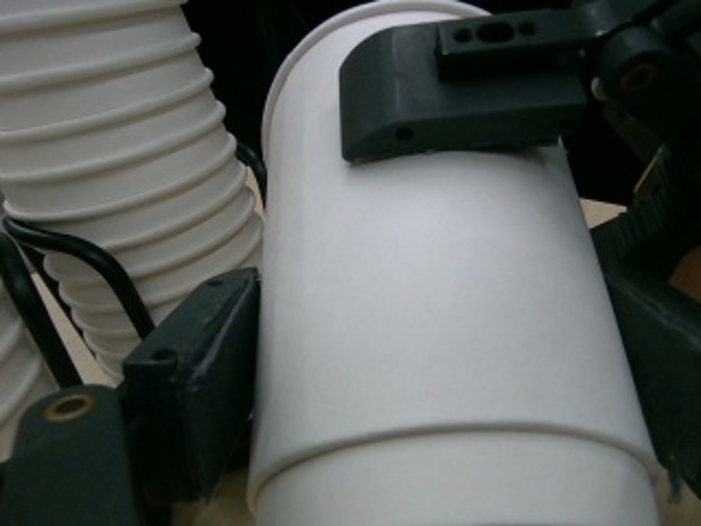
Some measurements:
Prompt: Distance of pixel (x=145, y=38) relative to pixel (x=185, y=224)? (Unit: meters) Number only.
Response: 0.062

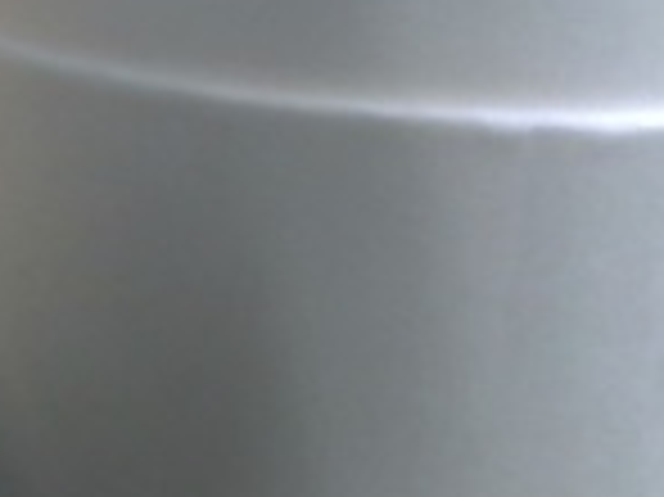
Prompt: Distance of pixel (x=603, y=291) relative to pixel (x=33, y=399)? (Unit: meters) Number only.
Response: 0.036

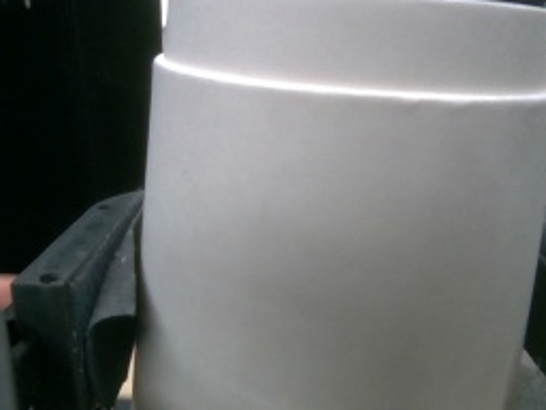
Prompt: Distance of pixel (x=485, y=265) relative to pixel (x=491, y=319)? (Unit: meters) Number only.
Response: 0.009

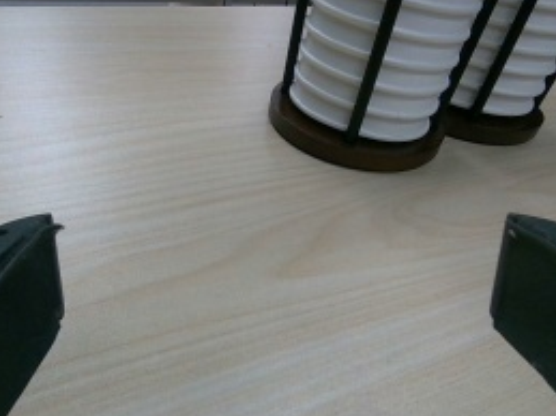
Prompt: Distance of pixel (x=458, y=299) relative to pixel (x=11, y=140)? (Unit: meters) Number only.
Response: 0.216

